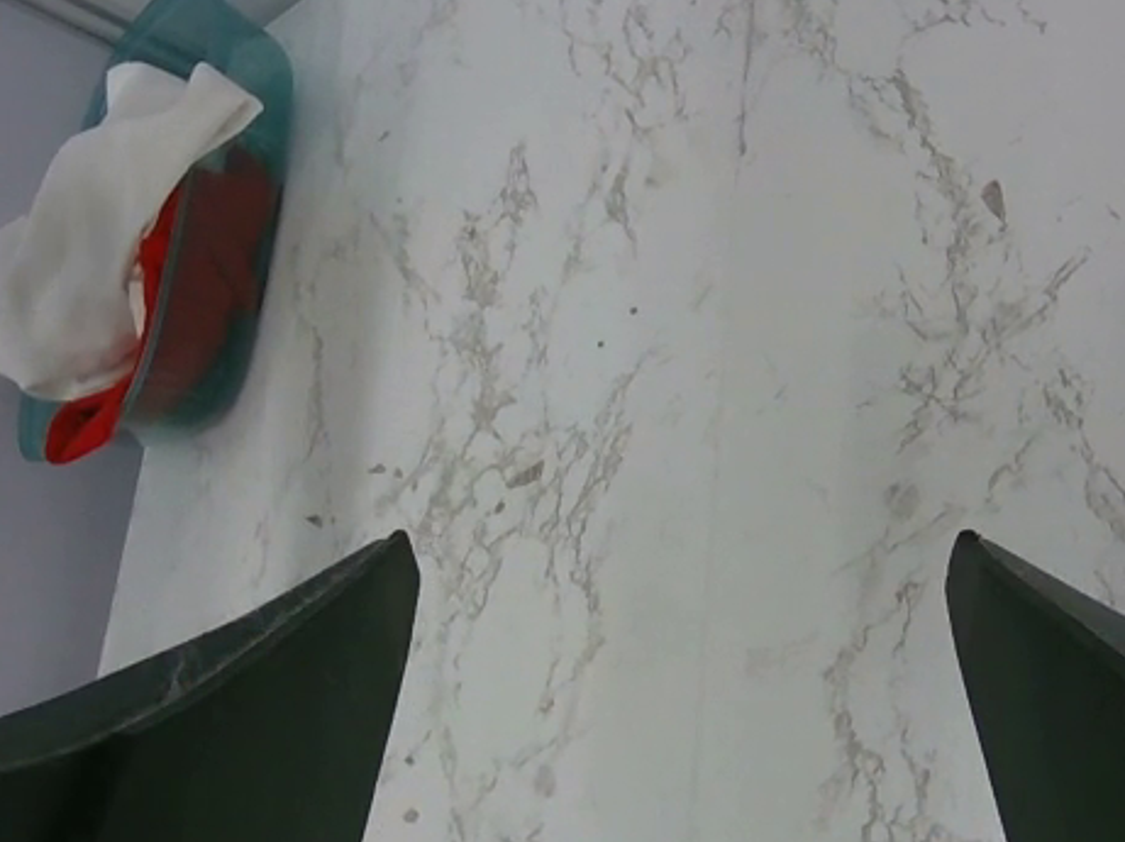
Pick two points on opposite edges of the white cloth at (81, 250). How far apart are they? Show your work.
Actual size ≈ 24.3 cm
Edge pixels: (14, 382), (171, 75)
Apparent size = sqrt((171 - 14)^2 + (382 - 75)^2) = 345 px
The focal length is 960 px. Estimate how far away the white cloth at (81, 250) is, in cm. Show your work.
Depth = focal length * actual size / apparent size = 960 * 24.3 / 345 = 67.6 cm
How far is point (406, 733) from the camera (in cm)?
46.0
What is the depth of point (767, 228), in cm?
38.4
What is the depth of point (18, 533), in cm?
72.6
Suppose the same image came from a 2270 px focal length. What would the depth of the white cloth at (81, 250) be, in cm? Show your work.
Depth = focal length * actual size / apparent size = 2270 * 24.3 / 345 = 159.9 cm
